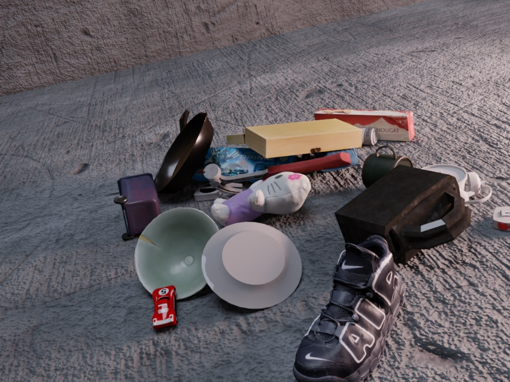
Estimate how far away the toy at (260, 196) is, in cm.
114.4
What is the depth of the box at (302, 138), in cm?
133.4
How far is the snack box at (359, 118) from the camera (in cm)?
146.8
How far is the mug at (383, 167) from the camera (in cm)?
116.1
